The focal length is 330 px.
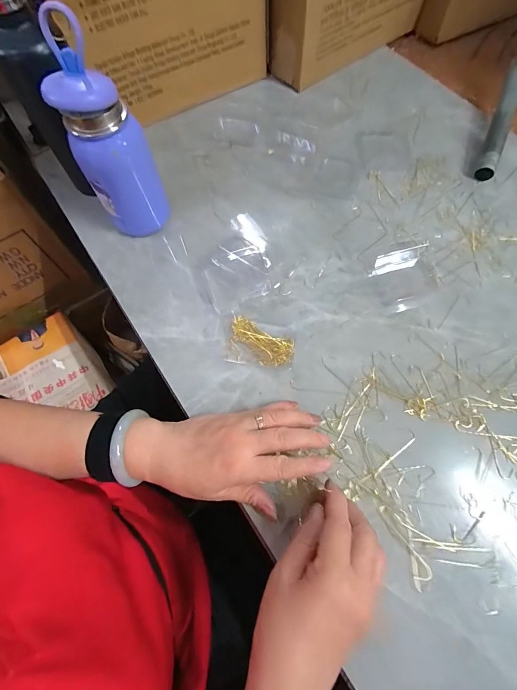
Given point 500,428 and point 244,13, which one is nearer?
point 500,428

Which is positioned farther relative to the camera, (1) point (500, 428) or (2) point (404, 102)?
(2) point (404, 102)

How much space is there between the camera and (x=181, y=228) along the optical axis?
1.381 ft

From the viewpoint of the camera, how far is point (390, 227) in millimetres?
421

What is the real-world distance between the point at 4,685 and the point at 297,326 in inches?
12.85

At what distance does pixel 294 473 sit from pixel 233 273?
0.771ft

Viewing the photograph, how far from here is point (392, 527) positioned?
0.955ft

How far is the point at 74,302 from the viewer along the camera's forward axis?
2.477ft

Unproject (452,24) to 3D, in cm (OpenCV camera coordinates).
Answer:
(33.1, -54.5, 55.5)

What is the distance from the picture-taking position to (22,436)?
284 millimetres

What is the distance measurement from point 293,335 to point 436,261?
0.204 meters

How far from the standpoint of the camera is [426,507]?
11.79 inches

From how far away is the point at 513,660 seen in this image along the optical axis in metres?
0.262

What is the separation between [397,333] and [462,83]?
20.85 inches

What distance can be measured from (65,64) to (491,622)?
0.580m

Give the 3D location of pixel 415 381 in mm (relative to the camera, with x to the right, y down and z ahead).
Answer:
(166, 39, 343)

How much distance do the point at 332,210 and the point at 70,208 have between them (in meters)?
0.357

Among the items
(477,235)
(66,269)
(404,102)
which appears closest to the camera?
(477,235)

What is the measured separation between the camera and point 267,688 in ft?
0.677

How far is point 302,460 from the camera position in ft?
0.912

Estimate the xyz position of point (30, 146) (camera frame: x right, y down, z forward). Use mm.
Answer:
(-334, -291, 478)

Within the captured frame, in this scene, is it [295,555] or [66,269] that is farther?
[66,269]

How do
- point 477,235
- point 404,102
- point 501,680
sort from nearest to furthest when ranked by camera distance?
point 501,680, point 477,235, point 404,102
